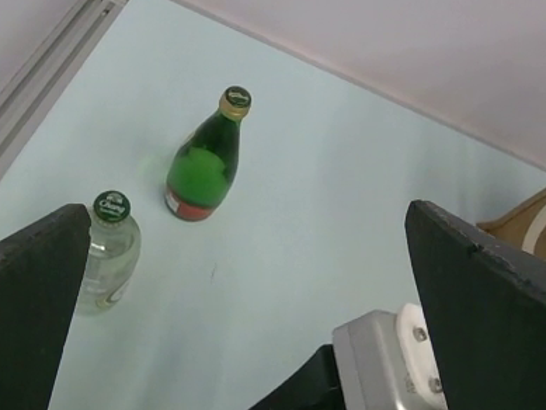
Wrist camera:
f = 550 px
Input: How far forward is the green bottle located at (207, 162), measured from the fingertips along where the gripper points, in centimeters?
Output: around 24.8 centimeters
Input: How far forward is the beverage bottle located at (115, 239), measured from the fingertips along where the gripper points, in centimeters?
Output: around 13.6 centimeters
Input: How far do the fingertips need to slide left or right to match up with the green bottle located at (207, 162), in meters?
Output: left 0.042 meters
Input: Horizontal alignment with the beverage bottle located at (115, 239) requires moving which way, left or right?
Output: left
